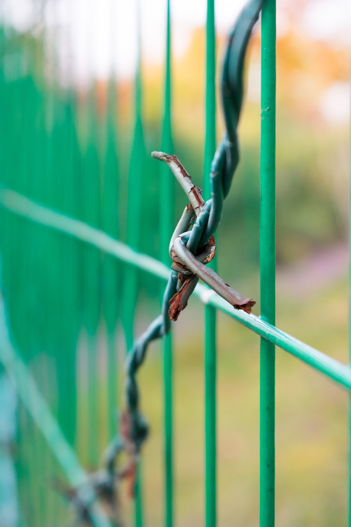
(1) Give me the depth of the green vertical rod at [136, 233]. Roughly is fine. Say it as you would aloud.
Solution: sixty centimetres
